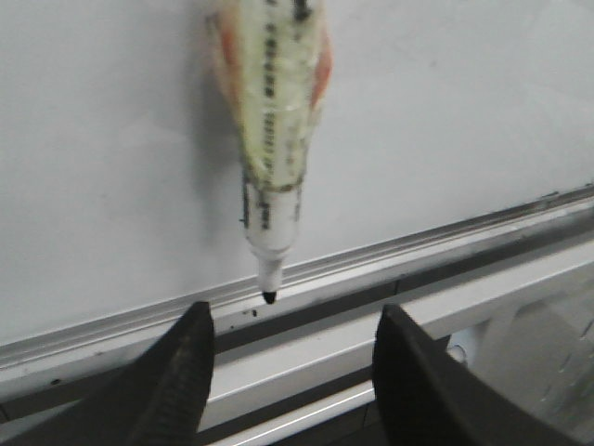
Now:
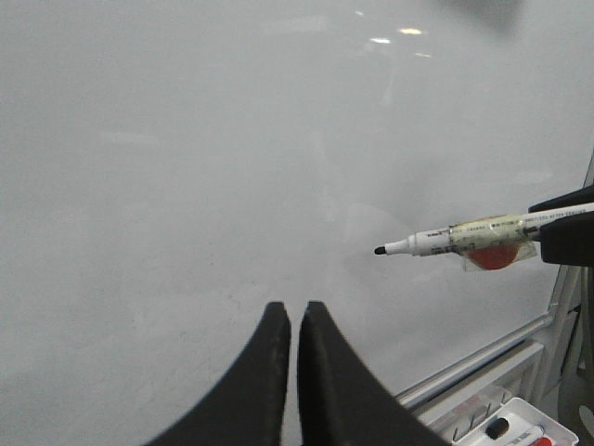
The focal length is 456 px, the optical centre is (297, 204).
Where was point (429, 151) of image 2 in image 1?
out of view
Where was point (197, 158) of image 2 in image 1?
out of view
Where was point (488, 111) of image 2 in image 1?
out of view
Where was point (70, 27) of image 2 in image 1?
out of view
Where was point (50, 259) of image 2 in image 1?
out of view
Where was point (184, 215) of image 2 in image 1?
out of view
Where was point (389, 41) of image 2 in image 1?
out of view
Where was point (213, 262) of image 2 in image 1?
out of view
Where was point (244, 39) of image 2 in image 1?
out of view
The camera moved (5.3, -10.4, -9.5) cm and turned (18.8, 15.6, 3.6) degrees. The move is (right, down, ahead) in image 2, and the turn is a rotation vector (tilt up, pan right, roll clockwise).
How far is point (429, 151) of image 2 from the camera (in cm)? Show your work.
Same point in image 1: out of view, so can't triangulate
Depth by eye ≈ 33.2 cm
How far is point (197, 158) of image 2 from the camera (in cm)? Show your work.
Same point in image 1: out of view, so can't triangulate
Depth by eye ≈ 21.0 cm
